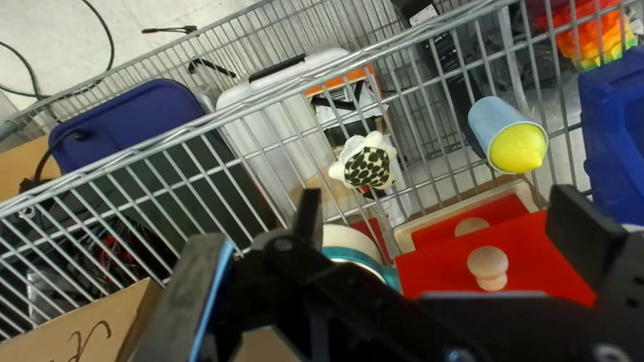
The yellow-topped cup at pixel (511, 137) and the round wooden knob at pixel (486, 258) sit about 0.110 metres from each other.
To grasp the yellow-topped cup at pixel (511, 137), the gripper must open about 0.045 metres.
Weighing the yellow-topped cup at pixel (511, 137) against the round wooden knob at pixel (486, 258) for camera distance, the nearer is the round wooden knob.
